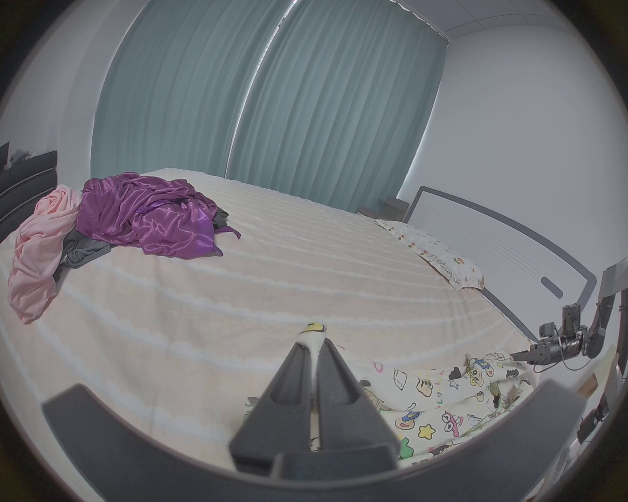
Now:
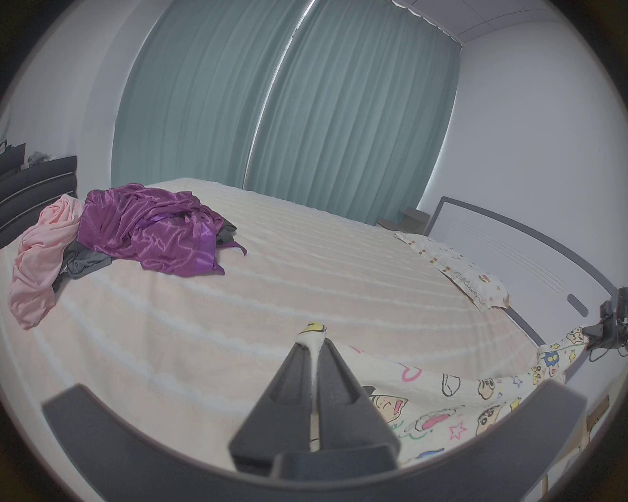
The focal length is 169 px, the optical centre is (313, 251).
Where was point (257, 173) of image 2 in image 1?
[239, 163]
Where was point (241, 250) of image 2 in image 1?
[235, 234]
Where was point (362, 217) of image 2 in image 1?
[344, 205]
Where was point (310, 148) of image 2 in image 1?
[293, 138]
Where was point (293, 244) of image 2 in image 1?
[282, 229]
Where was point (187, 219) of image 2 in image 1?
[184, 205]
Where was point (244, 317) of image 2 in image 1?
[246, 290]
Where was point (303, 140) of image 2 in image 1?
[286, 129]
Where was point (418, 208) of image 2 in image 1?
[398, 197]
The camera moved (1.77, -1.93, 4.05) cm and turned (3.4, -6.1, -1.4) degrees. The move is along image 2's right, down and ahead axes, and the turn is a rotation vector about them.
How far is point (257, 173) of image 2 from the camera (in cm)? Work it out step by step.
Same point in image 1: (239, 163)
Lens distortion: too large to triangulate
Depth ≈ 128.5 cm
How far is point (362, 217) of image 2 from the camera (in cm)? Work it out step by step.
Same point in image 1: (344, 205)
Lens distortion: small
With the camera's turn undone = (344, 205) rotated by (-3.4, 6.1, 1.4) degrees = (363, 216)
Parallax in x = 363 − 362 = 1 px, too small to triangulate
Depth ≈ 154.1 cm
